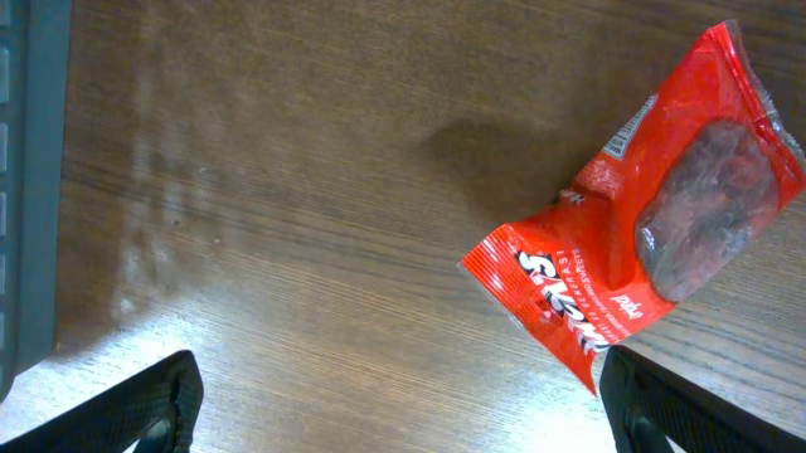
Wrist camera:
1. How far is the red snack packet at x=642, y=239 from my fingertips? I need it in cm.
The gap is 13.3 cm.
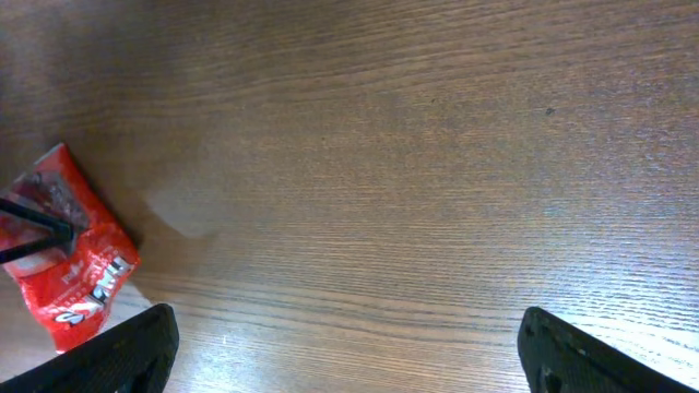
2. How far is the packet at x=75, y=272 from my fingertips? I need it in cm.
The gap is 29.2 cm.
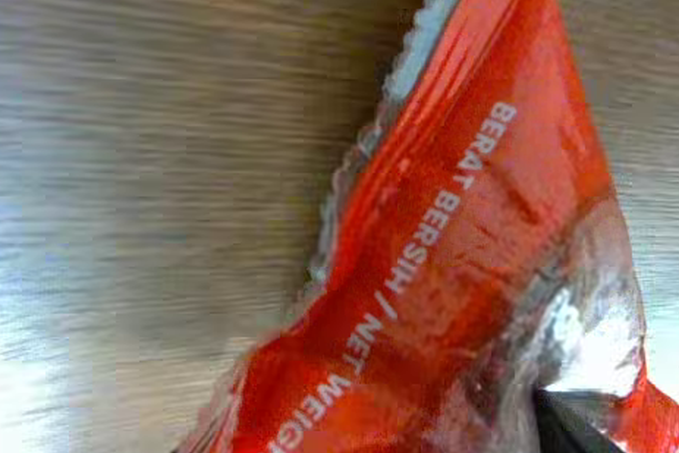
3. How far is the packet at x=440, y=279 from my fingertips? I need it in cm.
The gap is 3.8 cm.
